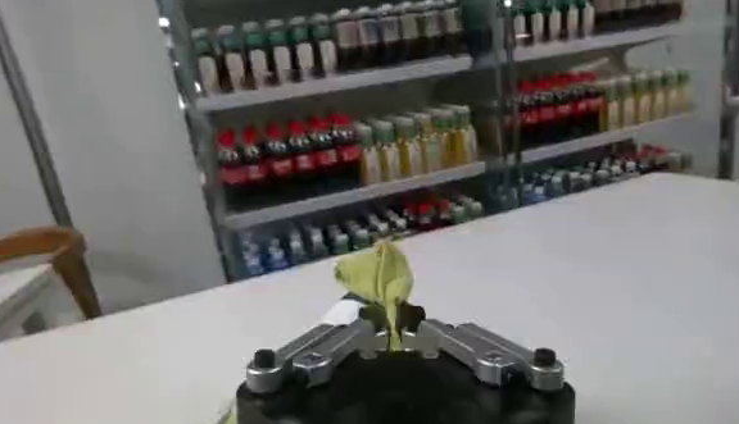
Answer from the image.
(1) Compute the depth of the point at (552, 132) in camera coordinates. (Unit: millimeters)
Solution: around 1624 millimeters
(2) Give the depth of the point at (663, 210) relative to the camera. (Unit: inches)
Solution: around 24 inches
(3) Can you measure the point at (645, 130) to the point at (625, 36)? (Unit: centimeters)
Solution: around 37 centimeters
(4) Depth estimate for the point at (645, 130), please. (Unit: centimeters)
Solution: around 168 centimeters
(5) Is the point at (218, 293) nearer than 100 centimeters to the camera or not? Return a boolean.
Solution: true
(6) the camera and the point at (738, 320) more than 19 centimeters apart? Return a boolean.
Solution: true
